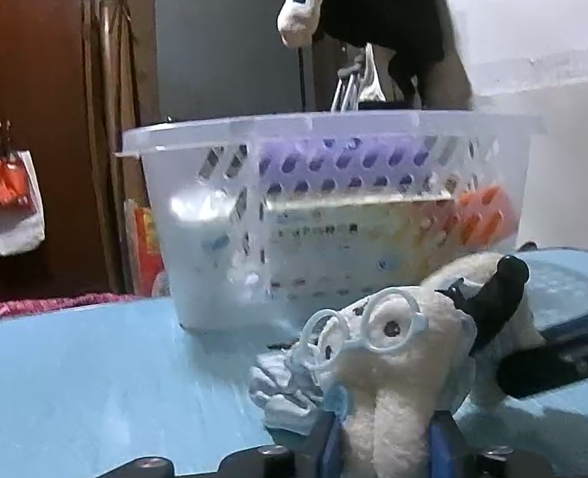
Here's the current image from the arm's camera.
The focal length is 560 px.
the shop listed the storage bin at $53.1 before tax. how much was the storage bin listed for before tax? it was listed at $53.1 before tax.
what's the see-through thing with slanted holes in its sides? it's a clear plastic storage basket with some stuff inside.
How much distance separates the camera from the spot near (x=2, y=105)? 217 cm.
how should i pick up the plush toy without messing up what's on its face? grip the soft body gently, avoid the glasses
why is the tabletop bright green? it's not green, it's light blue
